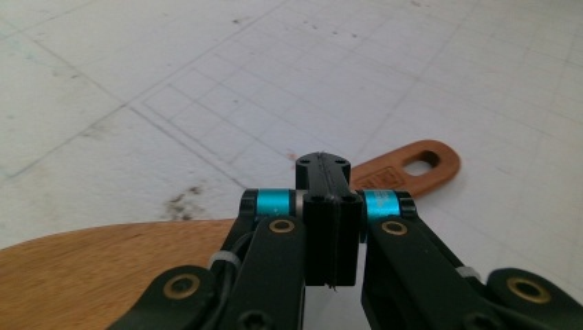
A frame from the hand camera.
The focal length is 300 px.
The spot at pixel (x=549, y=132) is less than 0.08 m from camera, true? True or false?
Answer:
false
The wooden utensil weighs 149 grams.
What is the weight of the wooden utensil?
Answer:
The wooden utensil weighs 149 grams.
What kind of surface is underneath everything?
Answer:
A whitish surface with lines and stains
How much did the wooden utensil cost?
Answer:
Can't tell from the photo
i need the depth for the spot at pixel (x=267, y=62)
[m]
Answer:
0.196 m
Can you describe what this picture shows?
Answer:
A black robot gripper with bright blue metallic parts is in the foreground, over a pale, marked surface with faint grid lines. Beneath it lies a brown wooden utensil with a broad flat part on the left and a handle with a hole at its end on the right.
distance from camera to the blade near (x=103, y=268) (m)?
Answer:
0.083 m
